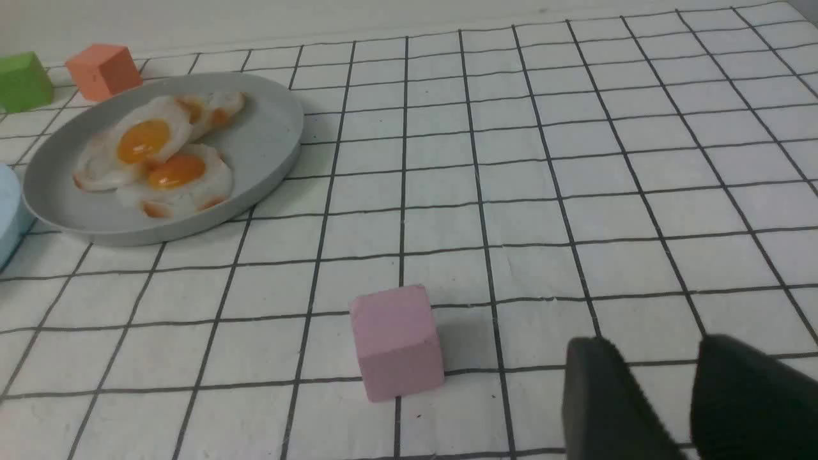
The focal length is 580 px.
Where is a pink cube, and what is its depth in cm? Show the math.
Location: (393, 320)
Endpoints: (385, 291), (408, 393)
Size in pixels = √((408 − 385)² + (393 − 291)²) = 105 px
Physical size ≈ 4.7 cm
Distance from the camera = focal length × physical size ÷ size in pixels = 580 × 4.7 ÷ 105 = 26.0 cm
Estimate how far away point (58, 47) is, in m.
0.56
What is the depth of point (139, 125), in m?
0.41
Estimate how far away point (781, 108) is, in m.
0.40
